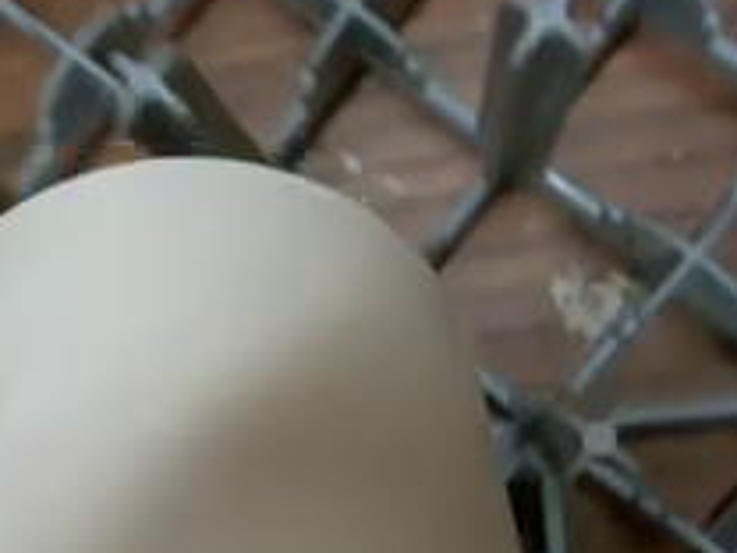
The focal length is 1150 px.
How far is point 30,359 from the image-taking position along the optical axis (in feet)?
0.290

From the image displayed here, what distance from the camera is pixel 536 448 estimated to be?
21.9 centimetres

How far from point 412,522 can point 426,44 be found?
17.0cm

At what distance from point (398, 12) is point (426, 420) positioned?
0.523ft

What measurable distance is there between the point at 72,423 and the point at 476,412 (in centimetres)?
3.9

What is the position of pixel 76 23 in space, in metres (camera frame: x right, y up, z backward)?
(-0.064, 0.055, -0.251)

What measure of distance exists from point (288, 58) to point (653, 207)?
0.079 m

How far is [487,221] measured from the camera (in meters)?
0.240

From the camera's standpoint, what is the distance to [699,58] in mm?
235

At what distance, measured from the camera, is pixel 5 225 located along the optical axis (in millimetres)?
105

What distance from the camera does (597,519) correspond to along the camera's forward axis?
0.744 feet

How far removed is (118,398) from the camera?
85 millimetres

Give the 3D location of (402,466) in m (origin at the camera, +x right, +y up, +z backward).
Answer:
(0.002, -0.015, -0.089)

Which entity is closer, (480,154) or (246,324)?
(246,324)

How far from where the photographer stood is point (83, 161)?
0.802ft

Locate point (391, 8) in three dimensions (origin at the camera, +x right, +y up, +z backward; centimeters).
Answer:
(0.3, 5.2, -23.5)

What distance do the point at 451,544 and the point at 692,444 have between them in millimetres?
151

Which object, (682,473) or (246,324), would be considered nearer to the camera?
(246,324)

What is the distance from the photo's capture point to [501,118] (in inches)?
7.30

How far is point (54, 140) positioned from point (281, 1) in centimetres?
5.3
